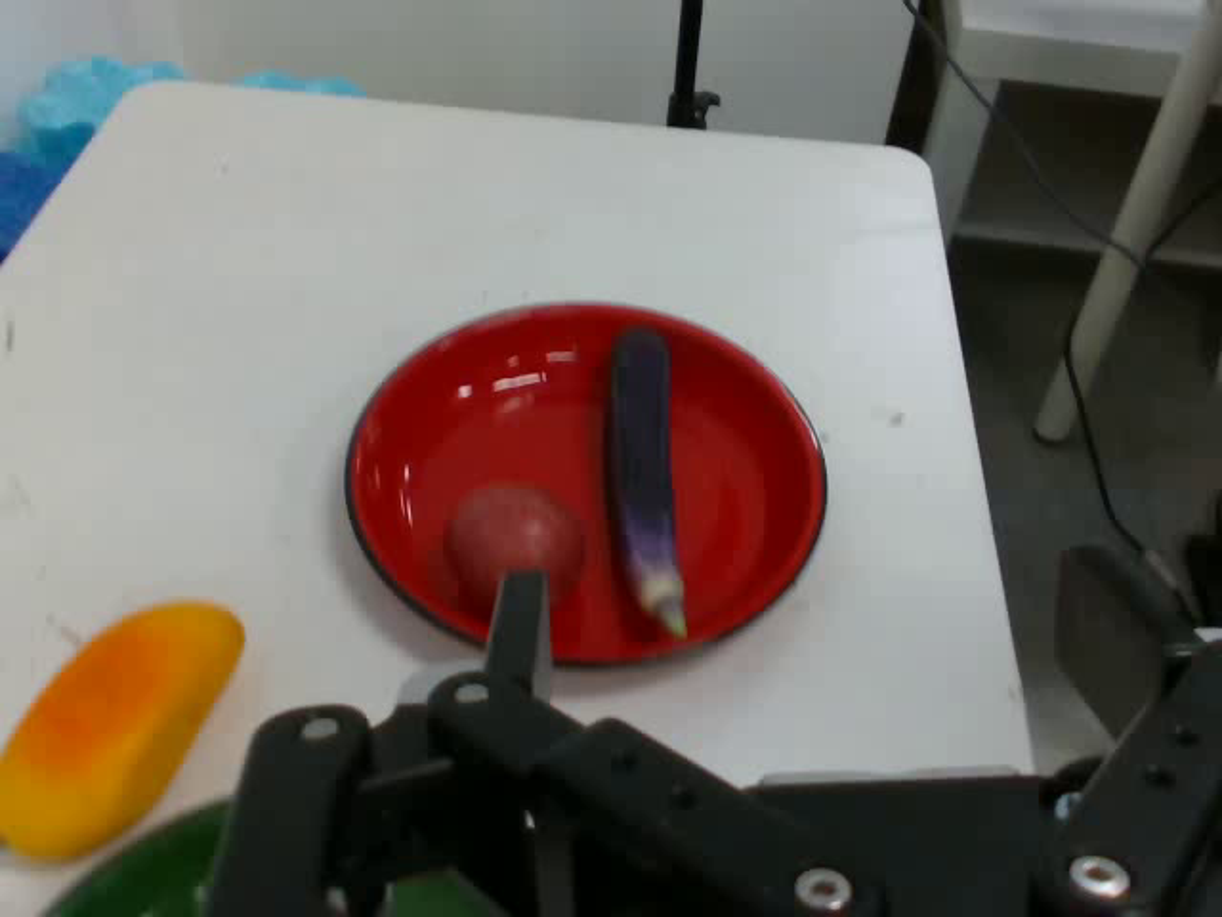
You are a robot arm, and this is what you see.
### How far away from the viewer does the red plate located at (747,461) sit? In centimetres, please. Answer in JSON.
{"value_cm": 63}

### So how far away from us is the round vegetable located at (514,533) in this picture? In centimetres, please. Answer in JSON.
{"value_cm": 52}

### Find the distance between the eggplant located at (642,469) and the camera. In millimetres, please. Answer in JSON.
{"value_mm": 578}

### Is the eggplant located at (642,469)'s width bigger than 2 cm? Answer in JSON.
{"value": true}

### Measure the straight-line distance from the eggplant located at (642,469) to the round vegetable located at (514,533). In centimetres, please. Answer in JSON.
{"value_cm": 9}

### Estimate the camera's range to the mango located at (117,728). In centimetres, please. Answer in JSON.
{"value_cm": 46}

